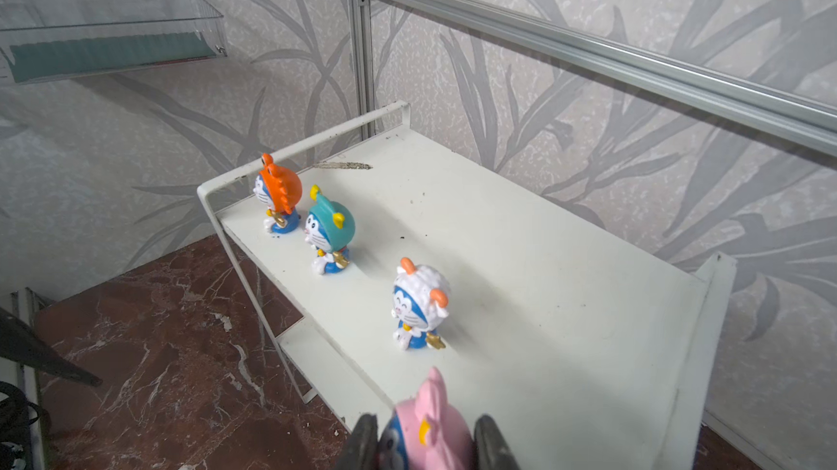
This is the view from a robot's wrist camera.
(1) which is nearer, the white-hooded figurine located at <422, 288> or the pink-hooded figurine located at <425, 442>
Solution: the pink-hooded figurine
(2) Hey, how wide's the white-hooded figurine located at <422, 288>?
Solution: approx. 26 mm
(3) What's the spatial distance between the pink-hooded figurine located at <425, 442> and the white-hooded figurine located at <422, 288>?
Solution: approx. 76 mm
